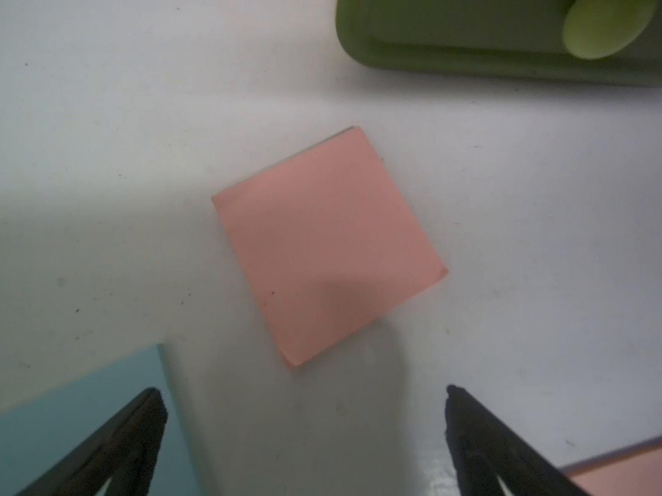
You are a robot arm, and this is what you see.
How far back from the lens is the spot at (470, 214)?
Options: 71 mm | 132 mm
132 mm
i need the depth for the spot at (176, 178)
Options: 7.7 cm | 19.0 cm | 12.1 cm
12.1 cm
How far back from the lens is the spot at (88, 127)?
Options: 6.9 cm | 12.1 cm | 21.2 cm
12.1 cm
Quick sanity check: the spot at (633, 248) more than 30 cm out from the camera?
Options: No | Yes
No
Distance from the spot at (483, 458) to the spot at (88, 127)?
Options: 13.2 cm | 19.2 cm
19.2 cm
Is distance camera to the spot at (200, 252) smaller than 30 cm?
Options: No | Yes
Yes
